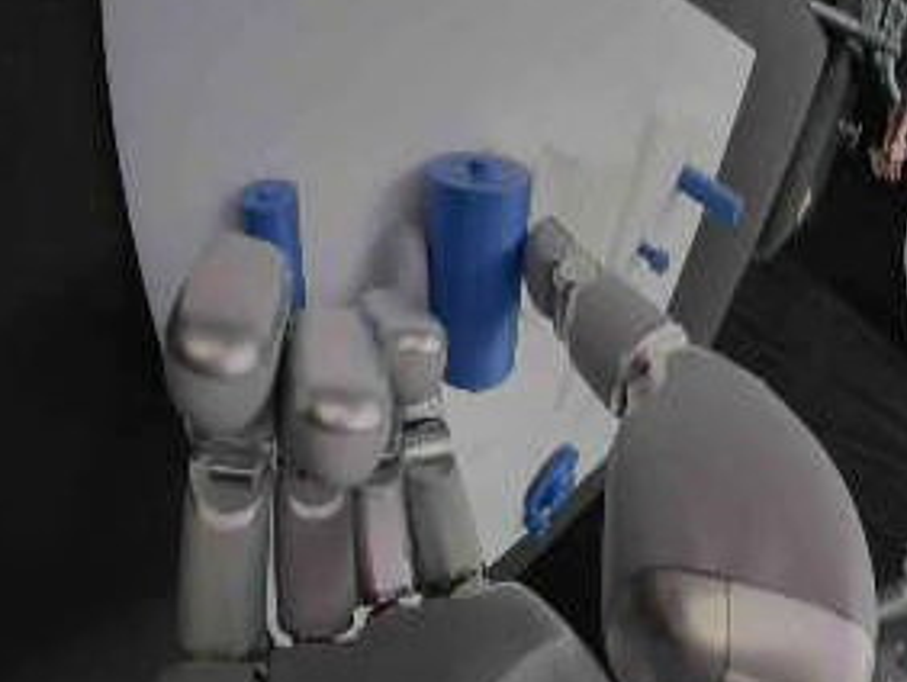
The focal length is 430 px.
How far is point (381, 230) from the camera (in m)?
0.13
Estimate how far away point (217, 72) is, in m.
0.08
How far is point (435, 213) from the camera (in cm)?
12.6
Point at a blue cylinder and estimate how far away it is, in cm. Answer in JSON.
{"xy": [477, 204], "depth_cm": 11.8}
